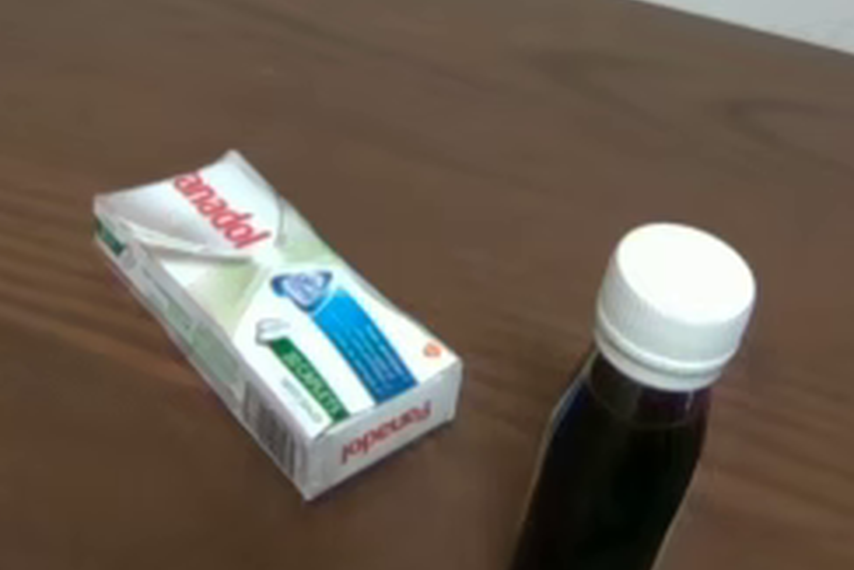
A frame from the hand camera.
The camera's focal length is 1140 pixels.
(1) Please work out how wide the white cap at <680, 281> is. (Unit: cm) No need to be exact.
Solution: 3 cm
